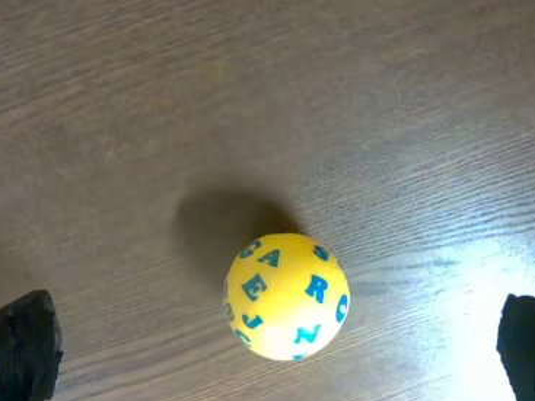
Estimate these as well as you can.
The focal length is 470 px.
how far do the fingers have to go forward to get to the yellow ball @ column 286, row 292 Around 10.5 cm forward.
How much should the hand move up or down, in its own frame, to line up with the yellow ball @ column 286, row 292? It's 8.8 cm down in the gripper's frame.
